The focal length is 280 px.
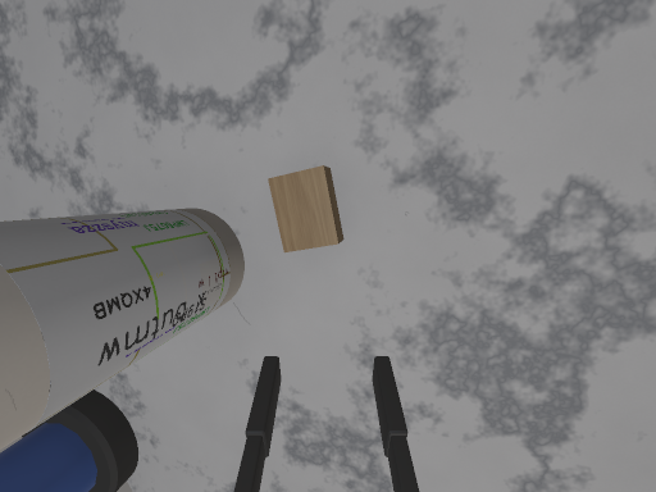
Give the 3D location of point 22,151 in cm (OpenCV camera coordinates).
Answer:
(-20.6, -6.4, 18.8)

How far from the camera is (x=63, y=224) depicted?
3.62 inches

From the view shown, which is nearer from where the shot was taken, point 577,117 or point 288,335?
point 577,117

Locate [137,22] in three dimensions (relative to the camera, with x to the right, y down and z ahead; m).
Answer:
(-0.104, -0.122, 0.153)

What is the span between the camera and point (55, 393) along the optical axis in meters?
0.076

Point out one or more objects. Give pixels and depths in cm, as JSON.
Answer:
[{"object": "bottle", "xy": [100, 300], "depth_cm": 8.5}, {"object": "block", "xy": [306, 209], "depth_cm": 13.4}]

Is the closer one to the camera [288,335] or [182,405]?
[288,335]

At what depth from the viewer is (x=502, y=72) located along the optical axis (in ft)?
0.389

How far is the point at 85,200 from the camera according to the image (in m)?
0.183

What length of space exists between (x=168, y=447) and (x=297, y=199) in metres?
0.215

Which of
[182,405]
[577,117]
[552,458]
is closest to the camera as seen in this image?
[577,117]

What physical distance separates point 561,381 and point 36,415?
0.202 metres

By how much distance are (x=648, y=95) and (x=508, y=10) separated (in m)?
0.064

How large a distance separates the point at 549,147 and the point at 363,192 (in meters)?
0.081

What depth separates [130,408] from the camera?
20.9cm

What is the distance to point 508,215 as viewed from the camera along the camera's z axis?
0.128 meters

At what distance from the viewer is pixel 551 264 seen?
127 millimetres

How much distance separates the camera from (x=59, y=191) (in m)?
0.187
